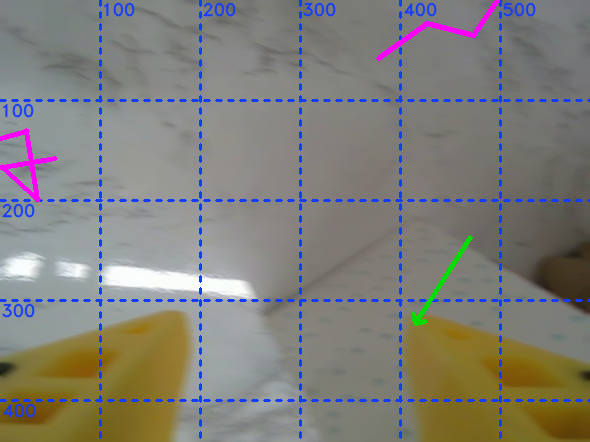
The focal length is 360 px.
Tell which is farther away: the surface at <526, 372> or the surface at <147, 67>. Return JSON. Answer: {"answer": "surface at <147, 67>"}
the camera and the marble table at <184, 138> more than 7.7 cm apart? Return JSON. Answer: {"answer": true}
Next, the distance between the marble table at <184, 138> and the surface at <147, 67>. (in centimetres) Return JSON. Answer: {"answer_cm": 3.0}
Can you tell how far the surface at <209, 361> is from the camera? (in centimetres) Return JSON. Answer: {"answer_cm": 20.4}
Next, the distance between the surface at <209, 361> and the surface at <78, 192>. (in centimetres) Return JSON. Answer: {"answer_cm": 11.5}
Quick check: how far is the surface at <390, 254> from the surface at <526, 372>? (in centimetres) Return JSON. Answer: {"answer_cm": 13.8}
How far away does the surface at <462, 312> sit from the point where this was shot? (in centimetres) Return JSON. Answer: {"answer_cm": 15.8}
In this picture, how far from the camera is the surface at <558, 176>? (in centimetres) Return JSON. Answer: {"answer_cm": 25.2}
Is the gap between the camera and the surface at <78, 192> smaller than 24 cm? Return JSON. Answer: {"answer": true}
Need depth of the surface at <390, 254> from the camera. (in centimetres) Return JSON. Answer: {"answer_cm": 20.6}
